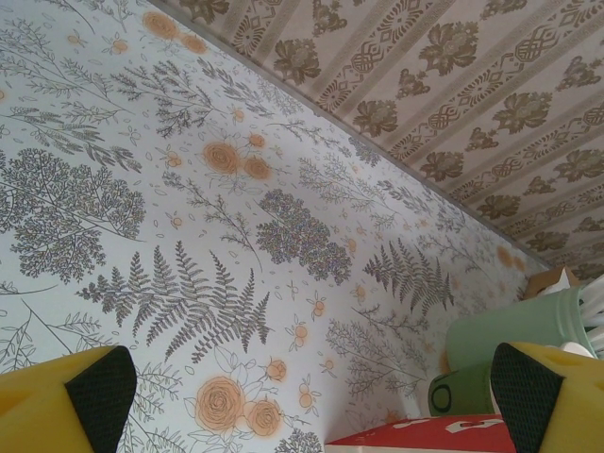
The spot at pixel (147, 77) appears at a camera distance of 38.6 cm.
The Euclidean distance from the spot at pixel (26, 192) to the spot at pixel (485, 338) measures 46.9 cm.
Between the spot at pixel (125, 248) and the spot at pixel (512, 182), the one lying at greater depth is the spot at pixel (512, 182).
